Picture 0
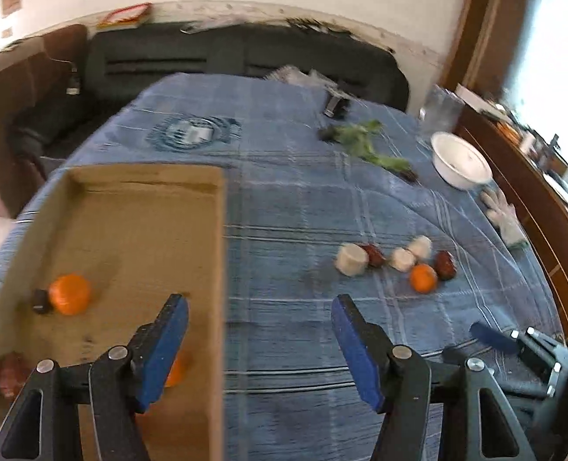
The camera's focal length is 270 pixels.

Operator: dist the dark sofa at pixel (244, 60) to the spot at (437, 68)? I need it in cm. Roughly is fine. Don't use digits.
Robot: one hundred twenty centimetres
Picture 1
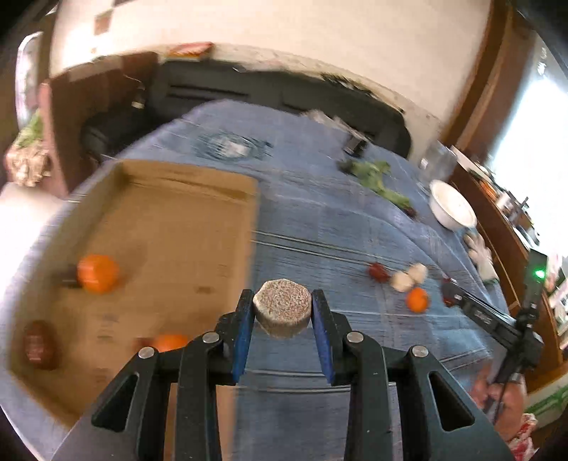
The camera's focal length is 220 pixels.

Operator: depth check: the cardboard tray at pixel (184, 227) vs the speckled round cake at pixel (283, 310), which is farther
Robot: the cardboard tray
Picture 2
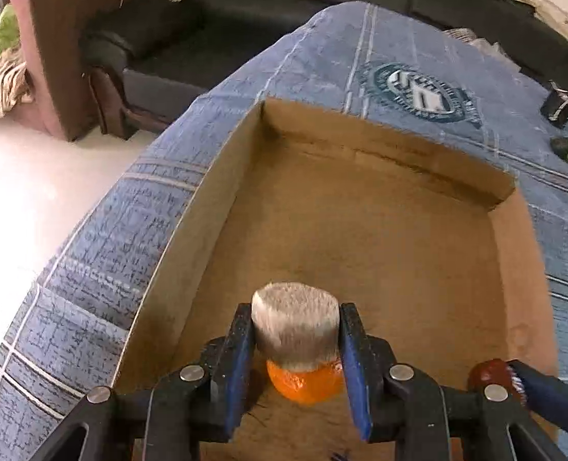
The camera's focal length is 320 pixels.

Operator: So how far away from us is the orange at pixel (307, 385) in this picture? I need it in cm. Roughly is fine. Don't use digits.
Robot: eleven centimetres
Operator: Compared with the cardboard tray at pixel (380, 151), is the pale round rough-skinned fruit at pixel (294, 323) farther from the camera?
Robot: nope
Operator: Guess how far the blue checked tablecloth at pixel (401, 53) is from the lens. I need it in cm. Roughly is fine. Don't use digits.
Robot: thirty-seven centimetres
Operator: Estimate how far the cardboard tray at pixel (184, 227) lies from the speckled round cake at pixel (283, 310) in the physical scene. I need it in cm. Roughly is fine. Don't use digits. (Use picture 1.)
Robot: seventeen centimetres
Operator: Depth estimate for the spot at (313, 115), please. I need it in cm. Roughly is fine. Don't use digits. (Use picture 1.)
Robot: ninety-eight centimetres
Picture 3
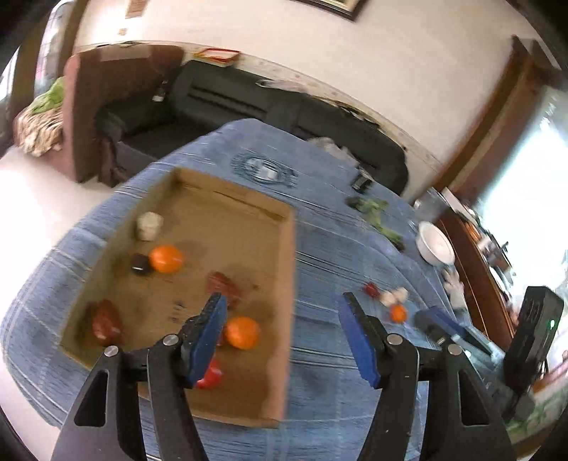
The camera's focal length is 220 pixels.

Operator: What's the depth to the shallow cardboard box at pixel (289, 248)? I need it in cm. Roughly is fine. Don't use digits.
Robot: twenty-nine centimetres
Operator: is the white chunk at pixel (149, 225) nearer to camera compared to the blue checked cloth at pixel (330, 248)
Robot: yep
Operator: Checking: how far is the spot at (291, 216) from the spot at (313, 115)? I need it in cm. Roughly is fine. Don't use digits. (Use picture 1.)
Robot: ninety-three centimetres
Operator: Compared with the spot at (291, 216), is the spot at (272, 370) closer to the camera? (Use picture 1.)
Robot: yep
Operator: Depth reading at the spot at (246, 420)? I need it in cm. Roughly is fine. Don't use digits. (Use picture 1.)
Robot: twelve centimetres
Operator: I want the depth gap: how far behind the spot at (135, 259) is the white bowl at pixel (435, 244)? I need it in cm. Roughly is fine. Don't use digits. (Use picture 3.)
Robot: thirty-six centimetres
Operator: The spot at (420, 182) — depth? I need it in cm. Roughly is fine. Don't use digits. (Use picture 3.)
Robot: one hundred fifty-three centimetres
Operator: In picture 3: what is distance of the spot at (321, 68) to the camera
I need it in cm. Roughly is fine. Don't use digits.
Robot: one hundred eighteen centimetres
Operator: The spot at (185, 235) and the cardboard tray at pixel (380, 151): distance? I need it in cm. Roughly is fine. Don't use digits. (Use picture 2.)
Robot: fourteen centimetres
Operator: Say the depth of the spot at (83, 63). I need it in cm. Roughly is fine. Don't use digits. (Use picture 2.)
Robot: ninety-eight centimetres
